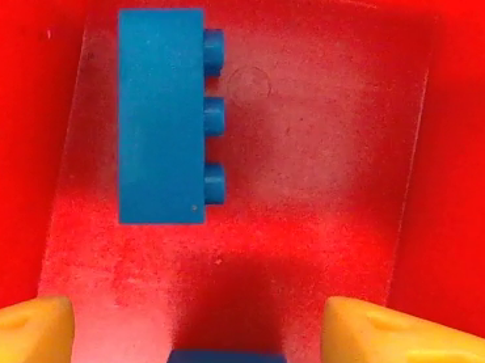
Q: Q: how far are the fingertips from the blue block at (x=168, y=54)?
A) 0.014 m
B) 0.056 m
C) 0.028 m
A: B
